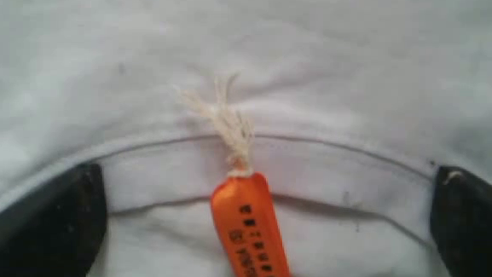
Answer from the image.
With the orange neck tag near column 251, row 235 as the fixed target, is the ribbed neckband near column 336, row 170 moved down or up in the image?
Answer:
down
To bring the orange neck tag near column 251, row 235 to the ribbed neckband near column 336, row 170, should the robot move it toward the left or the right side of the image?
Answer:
right
